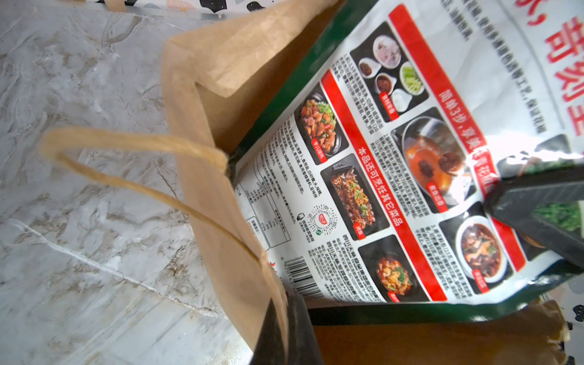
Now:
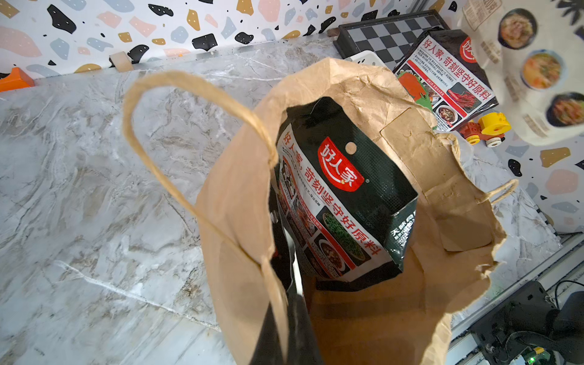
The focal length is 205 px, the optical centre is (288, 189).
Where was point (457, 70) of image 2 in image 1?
hidden
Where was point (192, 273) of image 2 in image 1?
[178, 251]
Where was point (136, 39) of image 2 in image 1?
out of view
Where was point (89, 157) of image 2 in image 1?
[63, 103]
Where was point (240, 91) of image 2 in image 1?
hidden
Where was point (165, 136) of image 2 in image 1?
[159, 97]
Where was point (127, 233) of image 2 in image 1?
[106, 199]
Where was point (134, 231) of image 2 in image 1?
[114, 198]
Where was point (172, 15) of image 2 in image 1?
out of view
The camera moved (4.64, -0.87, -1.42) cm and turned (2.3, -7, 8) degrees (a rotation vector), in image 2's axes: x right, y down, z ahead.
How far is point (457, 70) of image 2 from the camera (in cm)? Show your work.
Match in image 1: hidden, so can't triangulate
Estimated depth ≈ 36.7 cm
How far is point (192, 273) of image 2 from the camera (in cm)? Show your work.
Match in image 1: (178, 251)
Lens distortion: small, but non-square pixels can throw off triangulation
Estimated depth ≈ 34.1 cm
